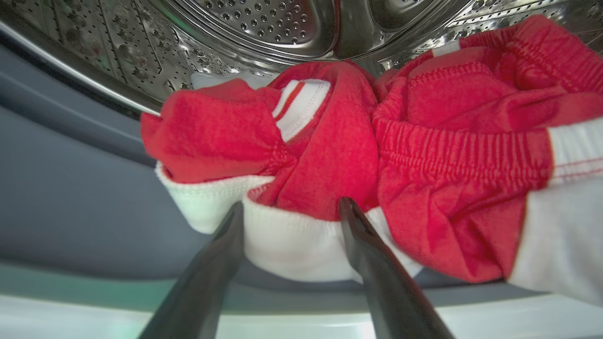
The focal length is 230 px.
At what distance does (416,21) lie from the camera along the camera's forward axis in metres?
0.29
